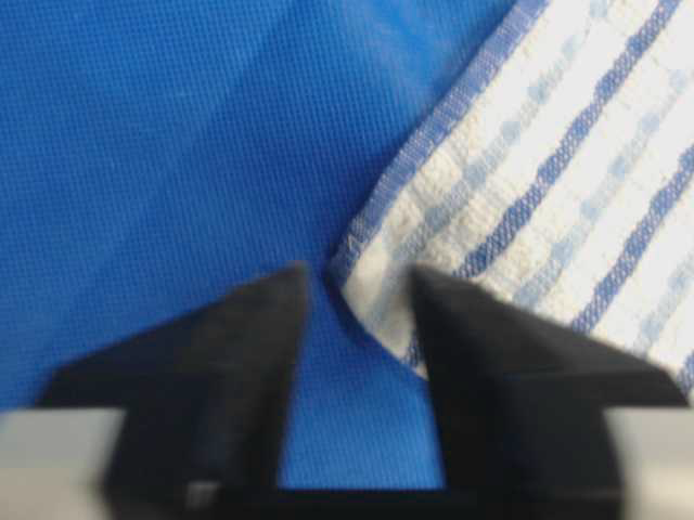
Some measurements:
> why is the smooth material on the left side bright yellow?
it's not yellow, it's blue.
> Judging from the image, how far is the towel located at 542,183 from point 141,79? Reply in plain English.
Best guess: 10.0 cm.
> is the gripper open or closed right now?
open, with a gap between the fingers
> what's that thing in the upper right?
a striped cloth or towel
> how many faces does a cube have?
a cube has six faces.
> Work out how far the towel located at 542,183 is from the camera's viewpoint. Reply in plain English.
It's 16.7 cm away.
